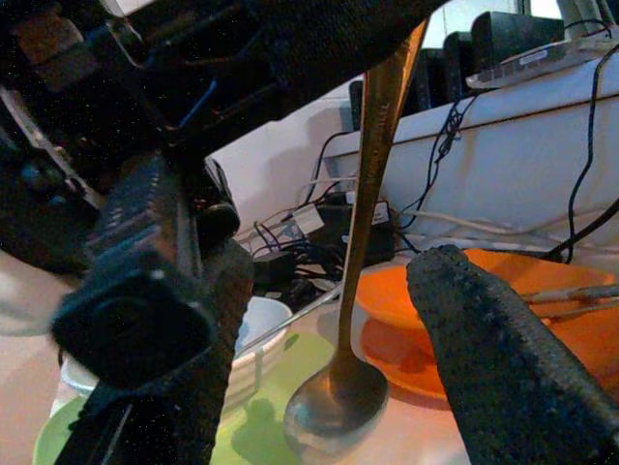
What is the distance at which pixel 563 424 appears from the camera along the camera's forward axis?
0.178 feet

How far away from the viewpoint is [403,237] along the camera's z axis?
1.974 ft

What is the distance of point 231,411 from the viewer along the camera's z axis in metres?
0.256

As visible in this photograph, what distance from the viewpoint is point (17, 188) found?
0.083 m

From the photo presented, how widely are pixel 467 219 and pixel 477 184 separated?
0.053 meters

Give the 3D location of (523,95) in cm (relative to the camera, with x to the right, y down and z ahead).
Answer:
(24.2, -14.7, 43.0)

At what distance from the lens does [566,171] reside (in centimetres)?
41.1

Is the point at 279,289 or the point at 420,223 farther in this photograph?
the point at 420,223

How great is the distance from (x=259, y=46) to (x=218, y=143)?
0.020 meters

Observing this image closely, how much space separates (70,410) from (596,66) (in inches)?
21.97

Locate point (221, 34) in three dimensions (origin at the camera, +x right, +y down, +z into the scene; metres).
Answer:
(-0.014, -0.032, 0.064)

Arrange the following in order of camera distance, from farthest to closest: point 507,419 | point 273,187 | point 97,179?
point 273,187, point 97,179, point 507,419

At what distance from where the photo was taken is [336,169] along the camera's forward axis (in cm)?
83.2

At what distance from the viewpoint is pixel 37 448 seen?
0.277 meters

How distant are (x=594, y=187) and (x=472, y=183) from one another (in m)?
0.151

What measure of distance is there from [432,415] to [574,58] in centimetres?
34.9

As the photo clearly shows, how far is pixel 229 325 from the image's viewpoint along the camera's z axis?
0.277 feet

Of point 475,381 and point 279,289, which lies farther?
point 279,289

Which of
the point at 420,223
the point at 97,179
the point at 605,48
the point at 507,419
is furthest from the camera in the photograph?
the point at 420,223

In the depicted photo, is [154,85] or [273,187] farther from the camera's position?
[273,187]

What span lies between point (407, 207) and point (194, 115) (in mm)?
612

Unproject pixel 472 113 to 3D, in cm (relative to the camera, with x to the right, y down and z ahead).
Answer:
(21.0, -14.4, 49.1)

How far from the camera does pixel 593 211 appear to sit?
15.43 inches
